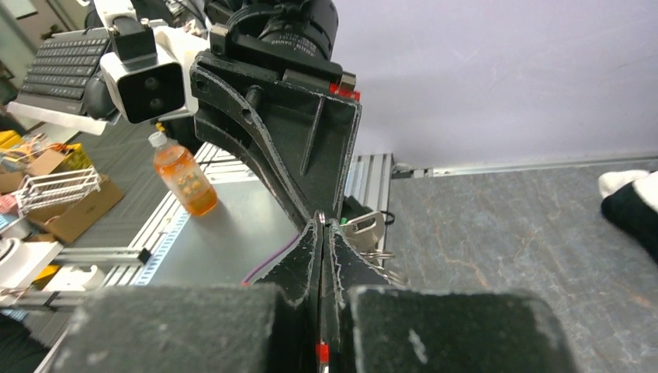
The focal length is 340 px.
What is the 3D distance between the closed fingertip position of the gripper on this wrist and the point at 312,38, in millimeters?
144

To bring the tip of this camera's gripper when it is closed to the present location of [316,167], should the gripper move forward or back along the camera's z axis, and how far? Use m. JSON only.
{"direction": "forward", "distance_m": 0.040}

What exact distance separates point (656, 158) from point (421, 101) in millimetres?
429

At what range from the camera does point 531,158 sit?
0.70m

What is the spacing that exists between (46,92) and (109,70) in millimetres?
538

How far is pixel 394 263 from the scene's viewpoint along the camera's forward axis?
1.837ft

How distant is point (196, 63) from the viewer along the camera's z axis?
0.19 meters

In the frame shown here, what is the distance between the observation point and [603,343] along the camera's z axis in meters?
0.40

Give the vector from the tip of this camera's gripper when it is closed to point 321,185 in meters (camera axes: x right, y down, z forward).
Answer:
(-0.002, -0.018, 0.036)

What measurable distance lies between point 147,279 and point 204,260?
0.12 metres

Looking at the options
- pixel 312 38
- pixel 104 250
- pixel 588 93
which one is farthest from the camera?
pixel 104 250

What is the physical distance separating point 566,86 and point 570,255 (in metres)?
0.31

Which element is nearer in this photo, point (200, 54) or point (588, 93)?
point (200, 54)

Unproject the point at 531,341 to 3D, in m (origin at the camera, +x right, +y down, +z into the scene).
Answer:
(0.019, 0.014, 0.031)

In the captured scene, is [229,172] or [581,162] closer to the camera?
[581,162]

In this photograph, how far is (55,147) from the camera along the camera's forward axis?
2.73 m

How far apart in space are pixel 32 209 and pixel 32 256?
200.4 cm

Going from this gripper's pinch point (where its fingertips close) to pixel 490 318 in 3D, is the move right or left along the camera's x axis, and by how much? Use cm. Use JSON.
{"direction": "right", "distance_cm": 1.7}

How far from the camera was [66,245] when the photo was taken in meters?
2.27

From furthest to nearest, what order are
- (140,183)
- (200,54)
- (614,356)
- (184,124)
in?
(140,183) > (184,124) > (614,356) > (200,54)

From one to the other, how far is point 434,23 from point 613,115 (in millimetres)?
378

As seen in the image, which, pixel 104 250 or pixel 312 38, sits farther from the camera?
pixel 104 250

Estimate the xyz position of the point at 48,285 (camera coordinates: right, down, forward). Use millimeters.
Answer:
(-611, 214, 728)

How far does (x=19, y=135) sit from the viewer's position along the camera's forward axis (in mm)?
2976

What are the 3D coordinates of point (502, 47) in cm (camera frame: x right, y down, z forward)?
(30.4, -24.2, 57.7)

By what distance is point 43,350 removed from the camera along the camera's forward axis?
25.95 inches

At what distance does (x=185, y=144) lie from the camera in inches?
53.01
